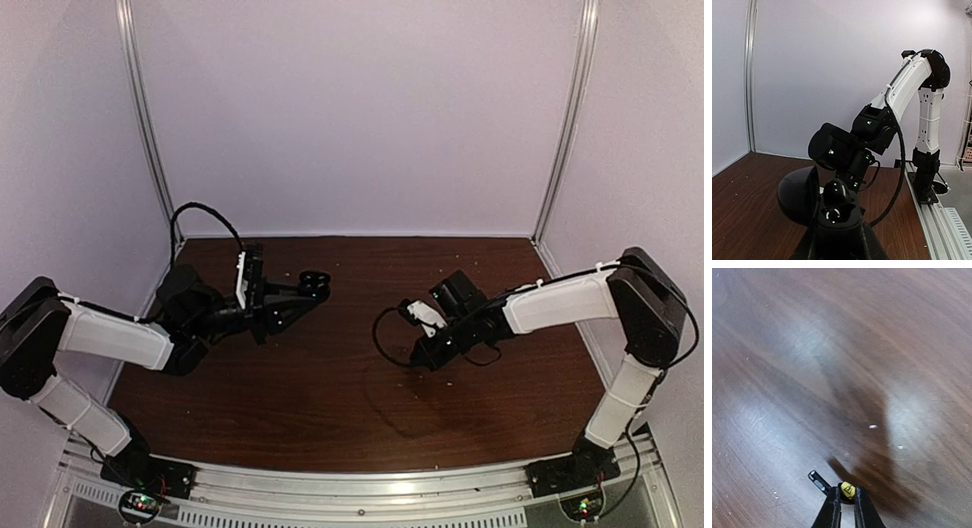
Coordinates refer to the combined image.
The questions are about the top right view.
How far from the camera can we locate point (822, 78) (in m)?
0.739

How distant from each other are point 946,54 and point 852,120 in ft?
1.643

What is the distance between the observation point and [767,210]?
1.412 feet

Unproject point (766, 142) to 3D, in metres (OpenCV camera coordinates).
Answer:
(-0.373, 0.062, 0.847)

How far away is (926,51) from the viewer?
36.8 cm

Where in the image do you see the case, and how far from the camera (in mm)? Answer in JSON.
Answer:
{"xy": [833, 216], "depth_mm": 70}

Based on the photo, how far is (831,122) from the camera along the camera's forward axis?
0.778 metres

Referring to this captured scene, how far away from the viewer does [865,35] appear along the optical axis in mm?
672

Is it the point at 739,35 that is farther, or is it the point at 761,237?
the point at 739,35

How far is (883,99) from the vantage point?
1.182 feet

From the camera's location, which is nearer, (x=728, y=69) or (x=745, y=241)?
(x=745, y=241)

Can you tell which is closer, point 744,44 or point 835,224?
point 835,224

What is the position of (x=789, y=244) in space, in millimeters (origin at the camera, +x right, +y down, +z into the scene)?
(-113, 246, 328)

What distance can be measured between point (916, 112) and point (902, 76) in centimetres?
40.8

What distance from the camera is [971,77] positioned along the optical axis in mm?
638

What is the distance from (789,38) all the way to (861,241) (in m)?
0.825

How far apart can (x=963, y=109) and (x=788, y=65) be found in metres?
0.794

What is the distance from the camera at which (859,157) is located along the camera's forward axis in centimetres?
33.6
